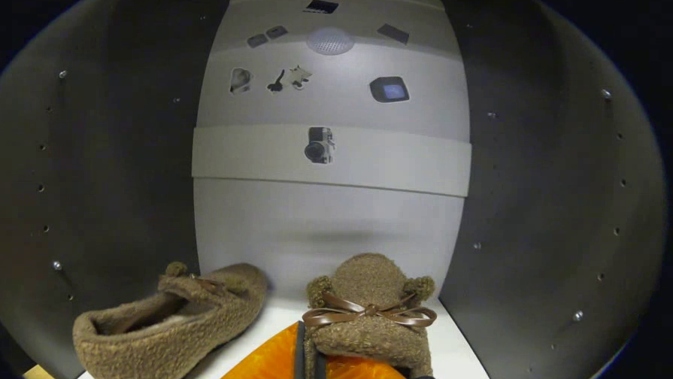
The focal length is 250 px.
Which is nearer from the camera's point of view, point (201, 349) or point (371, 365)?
point (371, 365)

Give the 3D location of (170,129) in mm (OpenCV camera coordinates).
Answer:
(-176, -83, 218)

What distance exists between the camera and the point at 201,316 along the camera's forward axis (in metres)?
0.14

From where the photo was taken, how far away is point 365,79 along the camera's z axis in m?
0.27

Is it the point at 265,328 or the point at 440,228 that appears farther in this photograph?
the point at 440,228

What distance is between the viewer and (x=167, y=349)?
90mm

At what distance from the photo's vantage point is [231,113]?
267 millimetres

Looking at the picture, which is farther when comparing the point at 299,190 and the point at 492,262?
the point at 299,190

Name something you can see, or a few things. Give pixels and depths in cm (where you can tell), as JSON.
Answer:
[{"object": "white cabinet floor", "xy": [465, 362], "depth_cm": 15.1}, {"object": "ribbon bow", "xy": [368, 312]}, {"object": "pale back panel", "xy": [330, 159], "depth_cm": 26.7}, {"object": "shoe cabinet", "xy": [541, 189]}]

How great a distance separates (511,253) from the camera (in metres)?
0.17

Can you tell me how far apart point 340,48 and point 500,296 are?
35.3 cm

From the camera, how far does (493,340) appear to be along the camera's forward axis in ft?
0.47

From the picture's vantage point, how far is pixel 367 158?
26.7cm

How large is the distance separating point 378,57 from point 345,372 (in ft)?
1.12

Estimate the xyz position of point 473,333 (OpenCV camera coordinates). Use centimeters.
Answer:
(14.9, 15.9, 18.2)

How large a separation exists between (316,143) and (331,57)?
0.437 ft

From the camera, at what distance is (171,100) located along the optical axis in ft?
0.69

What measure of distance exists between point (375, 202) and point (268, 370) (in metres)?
0.22
